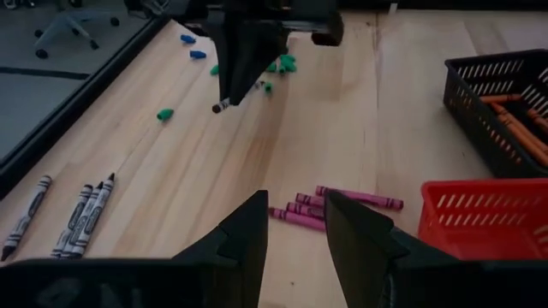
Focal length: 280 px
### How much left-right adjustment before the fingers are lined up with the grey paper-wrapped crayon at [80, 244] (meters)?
0.19 m left.

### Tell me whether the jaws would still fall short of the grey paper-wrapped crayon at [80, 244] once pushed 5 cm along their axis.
Yes.

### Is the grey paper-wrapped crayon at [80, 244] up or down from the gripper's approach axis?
Down.

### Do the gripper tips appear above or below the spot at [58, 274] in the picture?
Above.

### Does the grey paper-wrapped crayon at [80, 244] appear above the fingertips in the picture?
No.

